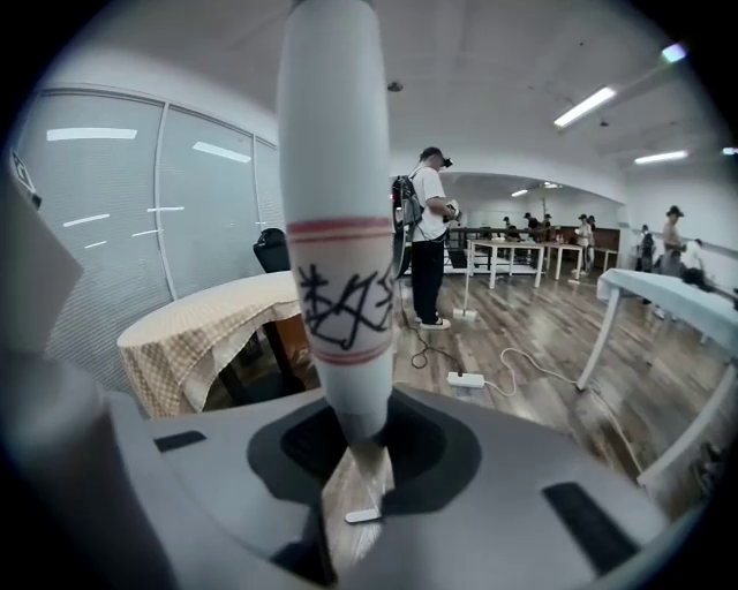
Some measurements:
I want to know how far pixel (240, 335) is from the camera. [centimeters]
Roughly 42cm from the viewpoint.
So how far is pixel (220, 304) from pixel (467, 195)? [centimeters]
Looks like 501cm.
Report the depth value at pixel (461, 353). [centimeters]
124cm or so.
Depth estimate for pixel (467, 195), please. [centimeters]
Somewhere near 363cm.
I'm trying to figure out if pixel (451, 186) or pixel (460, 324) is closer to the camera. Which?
The closer one is pixel (460, 324).
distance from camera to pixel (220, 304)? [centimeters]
I'd say 49cm.
